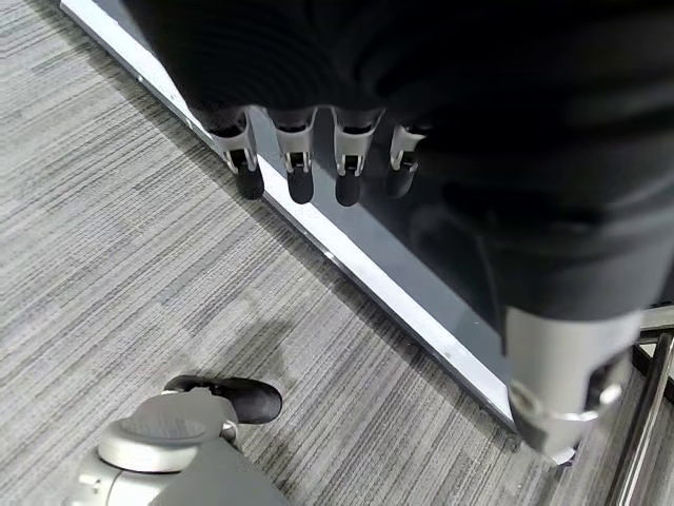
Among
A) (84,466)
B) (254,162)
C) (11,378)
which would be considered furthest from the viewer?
(11,378)

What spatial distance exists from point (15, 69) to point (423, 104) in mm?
915

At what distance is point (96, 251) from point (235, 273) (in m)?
0.227

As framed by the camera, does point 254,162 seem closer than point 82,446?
Yes

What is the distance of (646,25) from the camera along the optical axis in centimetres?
3.6

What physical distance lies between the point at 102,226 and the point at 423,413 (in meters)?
0.677

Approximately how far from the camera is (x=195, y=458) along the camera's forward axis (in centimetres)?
25.2

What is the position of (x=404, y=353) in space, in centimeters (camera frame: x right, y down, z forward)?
(12.2, 16.6, 66.3)

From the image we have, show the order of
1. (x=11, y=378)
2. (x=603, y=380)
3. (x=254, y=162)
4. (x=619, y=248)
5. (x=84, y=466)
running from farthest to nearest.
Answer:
(x=11, y=378), (x=84, y=466), (x=254, y=162), (x=603, y=380), (x=619, y=248)

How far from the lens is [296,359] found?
60.2cm

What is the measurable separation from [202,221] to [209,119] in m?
0.565

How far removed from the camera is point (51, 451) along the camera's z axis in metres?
0.473

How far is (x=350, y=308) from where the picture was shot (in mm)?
657

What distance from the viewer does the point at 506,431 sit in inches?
26.47

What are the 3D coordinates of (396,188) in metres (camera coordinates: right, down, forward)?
(0.031, -0.049, 0.195)

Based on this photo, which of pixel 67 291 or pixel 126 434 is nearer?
pixel 126 434

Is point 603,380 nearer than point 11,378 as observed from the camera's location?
Yes

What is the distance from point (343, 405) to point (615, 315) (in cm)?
59.2

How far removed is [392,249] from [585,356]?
478 mm

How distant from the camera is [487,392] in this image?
0.531 meters

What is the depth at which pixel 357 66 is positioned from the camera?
6.0 centimetres

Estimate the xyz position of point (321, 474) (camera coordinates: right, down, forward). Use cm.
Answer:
(-3.8, 34.6, 56.2)

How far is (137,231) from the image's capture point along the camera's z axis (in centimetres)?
58.8
